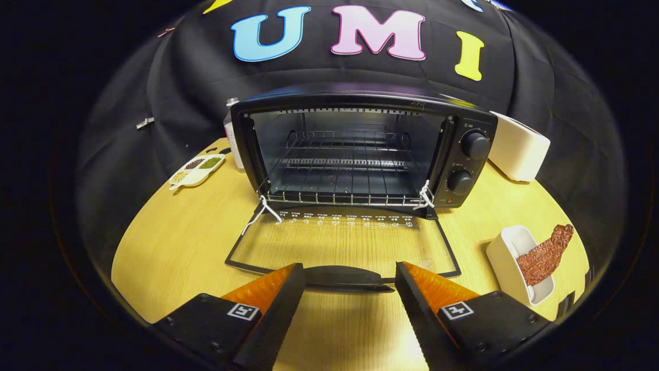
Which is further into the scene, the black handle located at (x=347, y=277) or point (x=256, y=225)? point (x=256, y=225)
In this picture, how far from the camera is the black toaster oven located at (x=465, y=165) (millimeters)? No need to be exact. roughly 196 millimetres
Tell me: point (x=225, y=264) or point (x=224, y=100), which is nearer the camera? point (x=225, y=264)
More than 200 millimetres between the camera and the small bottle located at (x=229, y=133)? yep
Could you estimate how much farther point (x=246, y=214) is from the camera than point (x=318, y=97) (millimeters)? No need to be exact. roughly 121 millimetres
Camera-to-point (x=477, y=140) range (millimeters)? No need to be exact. roughly 162 millimetres
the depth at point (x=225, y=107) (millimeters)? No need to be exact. roughly 632 millimetres
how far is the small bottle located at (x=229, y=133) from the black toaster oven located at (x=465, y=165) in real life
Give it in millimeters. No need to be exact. roughly 422 millimetres
